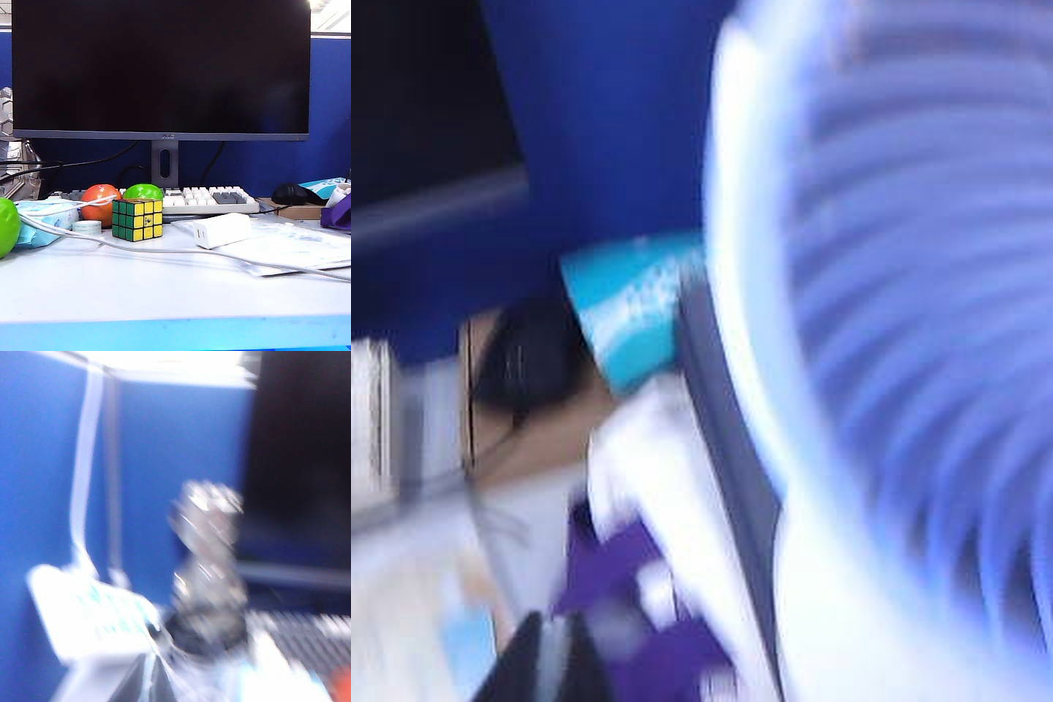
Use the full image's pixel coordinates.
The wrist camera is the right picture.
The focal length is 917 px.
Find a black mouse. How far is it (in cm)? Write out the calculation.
Position in the image: (522, 356)
Opposite edges: (474, 385), (581, 331)
Size in the image = √((581 − 474)² + (385 − 331)²) = 120 px
True size ≈ 7.8 cm
Distance from the camera = focal length × true size ÷ size in the image = 917 × 7.8 ÷ 120 = 59.6 cm
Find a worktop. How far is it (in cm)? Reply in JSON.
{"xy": [437, 439], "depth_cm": 60.1}
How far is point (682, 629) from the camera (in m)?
0.390
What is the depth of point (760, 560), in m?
0.391
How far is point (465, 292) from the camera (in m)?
0.654
